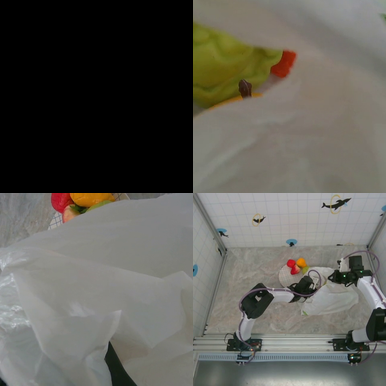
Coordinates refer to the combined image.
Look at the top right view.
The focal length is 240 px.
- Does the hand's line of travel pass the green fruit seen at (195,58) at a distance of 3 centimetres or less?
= no
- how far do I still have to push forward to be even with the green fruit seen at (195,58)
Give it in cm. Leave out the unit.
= 3.0
